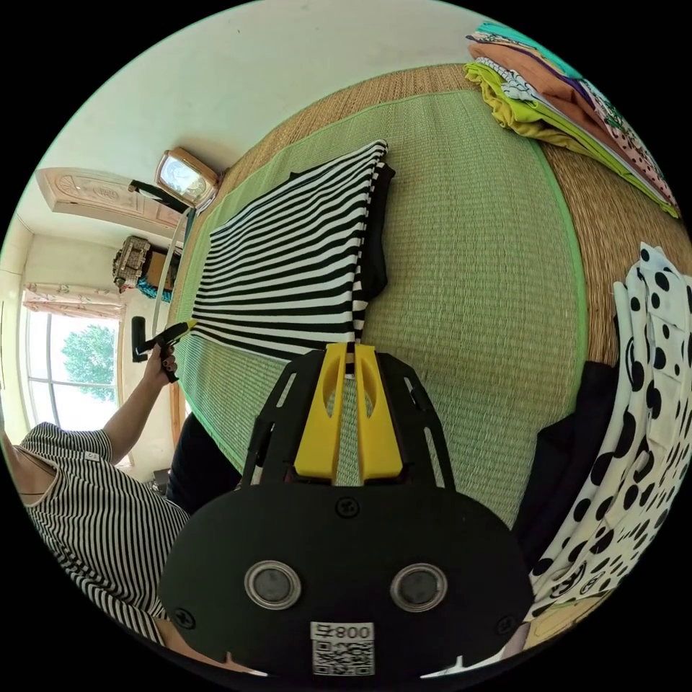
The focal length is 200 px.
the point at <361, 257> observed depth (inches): 7.6
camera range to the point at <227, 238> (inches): 16.4
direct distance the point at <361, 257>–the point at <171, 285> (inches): 102.5
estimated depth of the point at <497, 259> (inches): 5.2
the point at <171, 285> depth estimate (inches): 67.0
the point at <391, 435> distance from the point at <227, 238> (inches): 22.5
